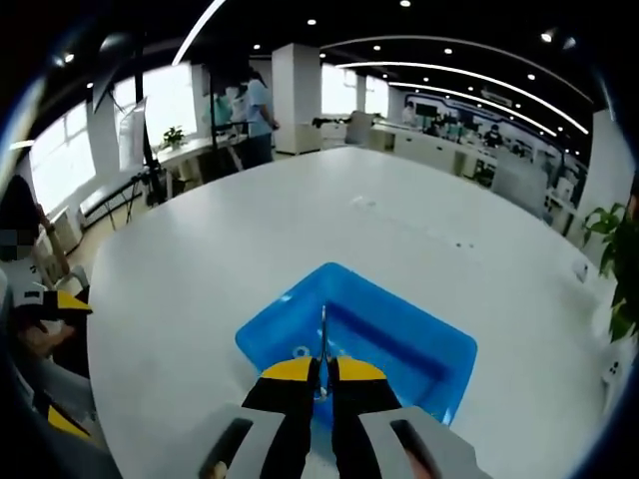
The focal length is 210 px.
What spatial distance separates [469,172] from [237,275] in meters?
4.169

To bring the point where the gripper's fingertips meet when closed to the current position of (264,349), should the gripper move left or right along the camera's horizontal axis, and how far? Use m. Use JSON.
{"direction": "left", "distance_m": 0.055}

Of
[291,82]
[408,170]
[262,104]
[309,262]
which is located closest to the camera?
[309,262]

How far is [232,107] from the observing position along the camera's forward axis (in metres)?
1.236

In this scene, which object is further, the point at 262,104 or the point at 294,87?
the point at 294,87

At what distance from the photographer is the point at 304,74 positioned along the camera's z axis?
2.695 m

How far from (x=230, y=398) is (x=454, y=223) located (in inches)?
19.34

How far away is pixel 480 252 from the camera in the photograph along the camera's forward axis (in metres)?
0.313

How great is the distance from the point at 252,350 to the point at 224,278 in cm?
14.8

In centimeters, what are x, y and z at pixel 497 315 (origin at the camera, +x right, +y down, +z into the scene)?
(24.1, 8.5, 20.7)

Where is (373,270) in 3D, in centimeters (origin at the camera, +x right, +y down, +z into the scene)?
(7.0, 2.3, 28.1)

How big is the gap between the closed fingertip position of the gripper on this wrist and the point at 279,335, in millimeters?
75

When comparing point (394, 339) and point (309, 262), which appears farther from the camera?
point (309, 262)

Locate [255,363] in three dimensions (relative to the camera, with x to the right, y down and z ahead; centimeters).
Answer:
(-5.1, 8.4, 14.1)

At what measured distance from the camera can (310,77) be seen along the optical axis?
110.54 inches

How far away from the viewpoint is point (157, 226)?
1.281 ft

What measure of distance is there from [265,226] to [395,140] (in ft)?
7.945

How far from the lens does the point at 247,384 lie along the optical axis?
159 millimetres

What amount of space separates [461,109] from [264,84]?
13.284 ft

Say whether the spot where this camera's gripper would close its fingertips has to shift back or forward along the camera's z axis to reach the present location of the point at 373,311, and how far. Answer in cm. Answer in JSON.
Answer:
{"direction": "forward", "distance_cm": 7.2}

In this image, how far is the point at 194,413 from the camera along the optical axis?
0.126m

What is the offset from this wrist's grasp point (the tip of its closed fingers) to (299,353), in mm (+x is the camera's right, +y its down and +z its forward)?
(-26, 33, 60)

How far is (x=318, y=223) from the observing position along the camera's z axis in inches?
14.83

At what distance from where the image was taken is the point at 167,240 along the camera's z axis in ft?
1.117

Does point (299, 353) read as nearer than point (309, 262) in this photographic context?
Yes

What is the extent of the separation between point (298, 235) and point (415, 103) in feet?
17.020

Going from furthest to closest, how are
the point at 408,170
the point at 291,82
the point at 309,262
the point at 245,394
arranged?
the point at 291,82 → the point at 408,170 → the point at 309,262 → the point at 245,394
